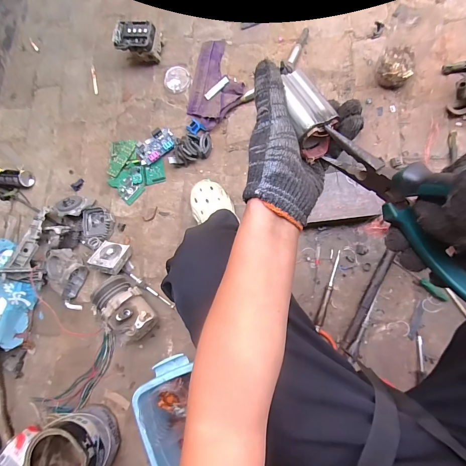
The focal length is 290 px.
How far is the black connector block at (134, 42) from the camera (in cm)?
84.6
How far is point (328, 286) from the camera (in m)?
0.719
